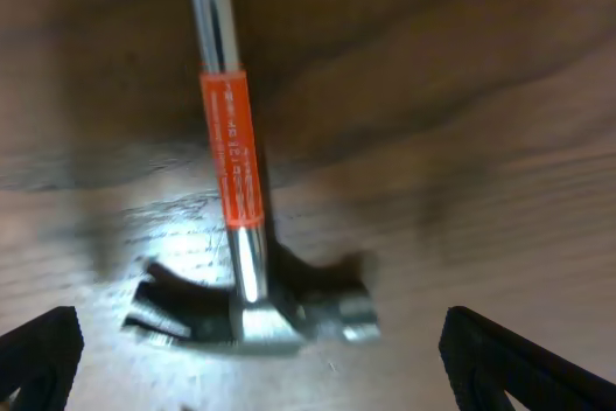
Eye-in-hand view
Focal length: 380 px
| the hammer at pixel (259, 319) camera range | 10.1 cm. |
